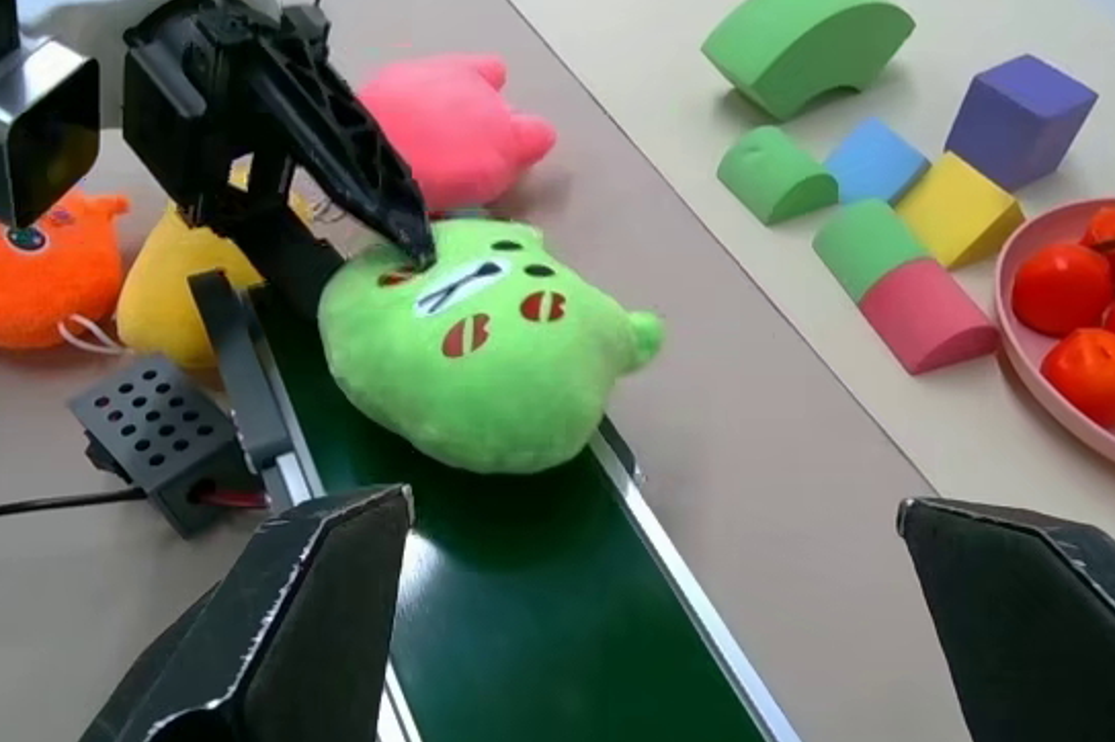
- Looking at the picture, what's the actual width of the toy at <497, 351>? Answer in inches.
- The toy at <497, 351>: about 3.9 inches.
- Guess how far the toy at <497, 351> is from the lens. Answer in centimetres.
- It's 23.4 centimetres away.
